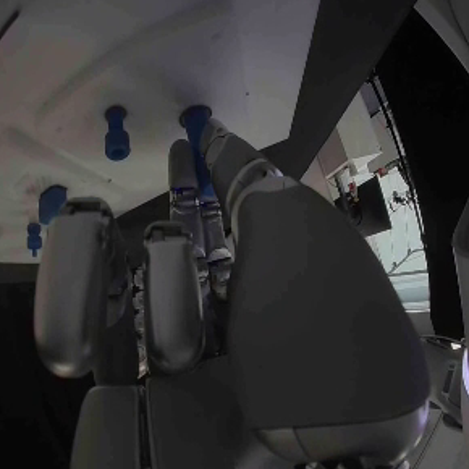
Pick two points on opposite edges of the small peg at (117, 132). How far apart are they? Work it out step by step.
Actual size ≈ 2.5 cm
Edge pixels: (116, 105), (118, 160)
Size in pixels = √((118 - 116)² + (160 - 105)²) = 55 px
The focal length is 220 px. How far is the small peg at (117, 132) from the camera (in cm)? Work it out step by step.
Depth = focal length × actual size / size in pixels = 220 × 2.5 / 55 = 10.0 cm
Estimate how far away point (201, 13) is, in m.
0.077
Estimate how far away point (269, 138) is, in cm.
22.6
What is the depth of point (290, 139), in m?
0.258
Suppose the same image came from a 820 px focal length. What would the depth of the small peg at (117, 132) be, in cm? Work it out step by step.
Depth = focal length × actual size / size in pixels = 820 × 2.5 / 55 = 37.3 cm
